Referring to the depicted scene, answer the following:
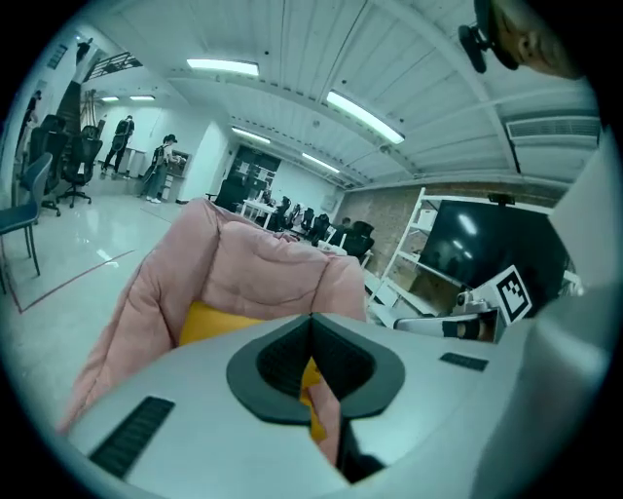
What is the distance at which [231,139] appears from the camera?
3.74 metres

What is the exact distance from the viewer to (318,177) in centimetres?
440.7

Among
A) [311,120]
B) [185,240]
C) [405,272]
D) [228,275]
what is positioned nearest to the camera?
[185,240]

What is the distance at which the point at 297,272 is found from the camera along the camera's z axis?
0.45m

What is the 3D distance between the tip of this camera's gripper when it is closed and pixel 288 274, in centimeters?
33.5

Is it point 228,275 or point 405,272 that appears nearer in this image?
point 228,275

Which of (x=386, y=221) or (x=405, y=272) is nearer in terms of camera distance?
(x=405, y=272)

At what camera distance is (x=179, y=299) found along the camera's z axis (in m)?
0.28

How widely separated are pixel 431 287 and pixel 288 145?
458.2 cm

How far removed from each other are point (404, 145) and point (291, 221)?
318.8cm

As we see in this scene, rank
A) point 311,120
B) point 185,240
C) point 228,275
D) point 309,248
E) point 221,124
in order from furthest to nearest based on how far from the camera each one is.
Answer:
point 221,124 > point 311,120 > point 309,248 > point 228,275 > point 185,240

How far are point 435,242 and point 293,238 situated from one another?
1.41 metres

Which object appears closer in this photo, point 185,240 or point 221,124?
point 185,240

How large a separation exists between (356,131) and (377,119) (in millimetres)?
793

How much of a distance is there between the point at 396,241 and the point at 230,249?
306.6 cm

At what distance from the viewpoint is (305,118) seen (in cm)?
251.5

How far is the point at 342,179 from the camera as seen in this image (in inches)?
172.97

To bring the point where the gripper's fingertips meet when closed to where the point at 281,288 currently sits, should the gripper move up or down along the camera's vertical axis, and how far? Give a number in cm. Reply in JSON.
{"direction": "down", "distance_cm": 8.1}

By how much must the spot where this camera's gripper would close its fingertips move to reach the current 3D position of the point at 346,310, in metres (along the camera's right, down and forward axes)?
(0.106, 0.146, 0.301)

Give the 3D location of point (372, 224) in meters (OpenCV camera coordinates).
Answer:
(1.650, -0.508, 3.563)

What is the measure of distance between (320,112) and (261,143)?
116.95 inches

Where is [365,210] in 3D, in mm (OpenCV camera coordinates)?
(1664, -997, 4024)

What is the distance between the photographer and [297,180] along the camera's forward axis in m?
4.41

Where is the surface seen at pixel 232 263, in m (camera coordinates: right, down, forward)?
(-0.213, 0.054, 0.383)

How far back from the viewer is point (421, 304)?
1378 millimetres

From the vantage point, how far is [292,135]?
3.48 m

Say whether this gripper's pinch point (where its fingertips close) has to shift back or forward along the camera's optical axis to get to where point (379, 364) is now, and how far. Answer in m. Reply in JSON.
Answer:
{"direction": "back", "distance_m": 0.061}
